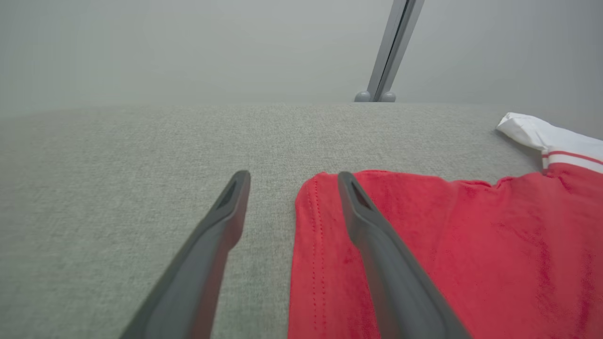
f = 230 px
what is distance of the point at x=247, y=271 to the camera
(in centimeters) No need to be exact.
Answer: 12cm
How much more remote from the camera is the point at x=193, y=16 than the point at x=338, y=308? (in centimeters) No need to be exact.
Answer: 33cm
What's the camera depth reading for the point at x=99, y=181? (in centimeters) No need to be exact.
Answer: 16cm
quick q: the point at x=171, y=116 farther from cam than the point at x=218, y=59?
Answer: no
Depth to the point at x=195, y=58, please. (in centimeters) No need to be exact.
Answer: 50cm
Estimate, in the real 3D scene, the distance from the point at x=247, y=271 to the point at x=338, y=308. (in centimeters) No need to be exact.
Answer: 5cm
